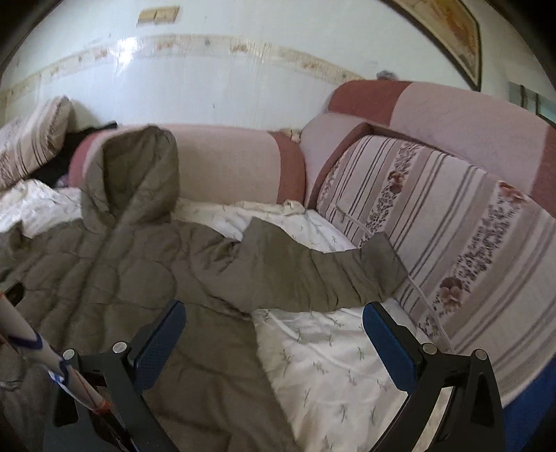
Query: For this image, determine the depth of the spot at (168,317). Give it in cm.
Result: 8.9 centimetres.
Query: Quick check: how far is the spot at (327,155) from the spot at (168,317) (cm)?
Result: 67.4 centimetres.
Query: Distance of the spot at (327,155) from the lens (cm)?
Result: 64.4 centimetres.
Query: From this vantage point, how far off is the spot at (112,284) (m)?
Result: 0.257 metres.
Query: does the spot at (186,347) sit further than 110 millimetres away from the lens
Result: Yes.
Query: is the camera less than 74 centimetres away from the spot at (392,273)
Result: Yes.
